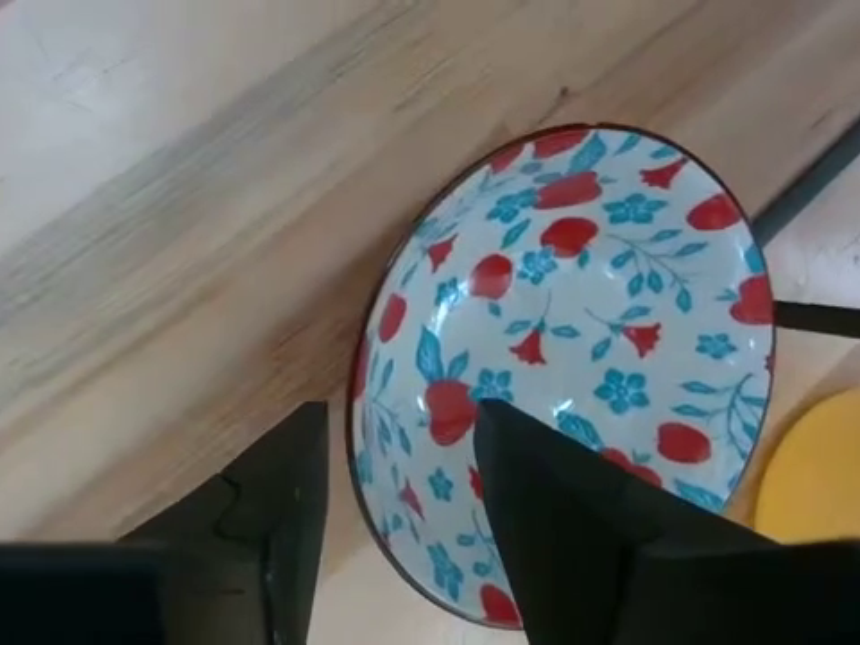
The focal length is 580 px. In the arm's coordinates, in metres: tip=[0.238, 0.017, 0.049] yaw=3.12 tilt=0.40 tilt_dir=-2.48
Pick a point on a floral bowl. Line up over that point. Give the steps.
Floral bowl: pixel (565, 359)
Where the gripper would land: (323, 374)
Offset right in the picture ≈ 0.070 m
Offset up in the picture ≈ 0.005 m
Picture right, in the arm's axes = (cos(yaw), sin(yaw)) = (cos(3.12), sin(3.12)) = (-1.000, 0.022)
Picture up, in the arm's axes = (-sin(yaw), cos(yaw)) = (-0.022, -1.000)
Move = offset right × picture right + offset up × picture up = 0.070 × (-1.000, 0.022) + 0.005 × (-0.022, -1.000) = (-0.070, -0.003) m
New position = tip + move = (0.238, 0.017) + (-0.070, -0.003) = (0.168, 0.014) m
Length of the move = √((-0.070)² + (-0.003)²) = 0.070 m
Lined up before moving (within 0.02 m)? 0.070 ≥ 0.02, so no
